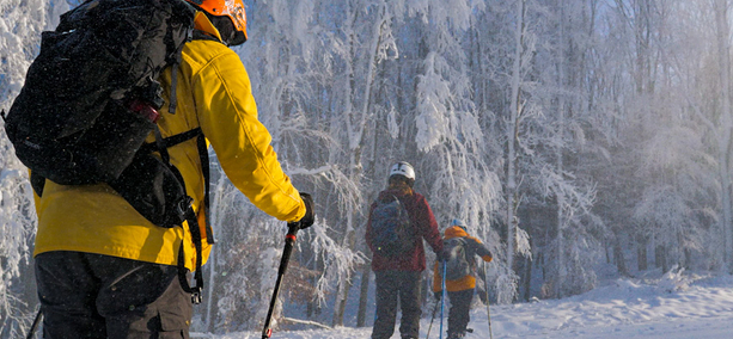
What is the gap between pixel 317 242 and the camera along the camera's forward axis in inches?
484

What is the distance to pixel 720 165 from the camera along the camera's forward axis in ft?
62.7

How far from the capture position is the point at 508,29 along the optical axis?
62.3 feet

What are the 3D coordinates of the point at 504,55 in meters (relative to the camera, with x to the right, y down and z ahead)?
(4.85, -4.02, 19.09)

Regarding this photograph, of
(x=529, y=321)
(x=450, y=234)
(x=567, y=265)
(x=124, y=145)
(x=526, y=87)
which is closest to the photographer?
(x=124, y=145)

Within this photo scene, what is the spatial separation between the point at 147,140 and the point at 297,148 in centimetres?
1184

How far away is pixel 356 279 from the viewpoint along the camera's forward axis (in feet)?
81.9

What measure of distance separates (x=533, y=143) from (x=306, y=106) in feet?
25.1

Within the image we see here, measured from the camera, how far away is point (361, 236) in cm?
1904

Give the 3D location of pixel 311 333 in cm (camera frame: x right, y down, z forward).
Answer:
(-94, 281, 905)

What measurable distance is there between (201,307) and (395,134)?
26.5 feet

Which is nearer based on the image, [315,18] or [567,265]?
[315,18]

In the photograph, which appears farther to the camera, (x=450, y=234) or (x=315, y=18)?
(x=315, y=18)

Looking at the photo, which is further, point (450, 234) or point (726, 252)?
point (726, 252)

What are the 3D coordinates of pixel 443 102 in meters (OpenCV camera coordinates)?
(1.89, -1.67, 13.33)

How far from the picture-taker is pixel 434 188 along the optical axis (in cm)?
1528

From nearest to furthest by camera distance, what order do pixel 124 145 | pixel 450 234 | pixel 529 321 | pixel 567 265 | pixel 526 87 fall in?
pixel 124 145, pixel 450 234, pixel 529 321, pixel 526 87, pixel 567 265

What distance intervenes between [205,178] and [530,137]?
17.8m

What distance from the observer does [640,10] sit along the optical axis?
22.4 metres

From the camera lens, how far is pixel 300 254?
629 inches

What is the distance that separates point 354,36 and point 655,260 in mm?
23370

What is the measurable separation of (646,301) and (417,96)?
6.77 meters

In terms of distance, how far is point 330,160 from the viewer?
13050 mm
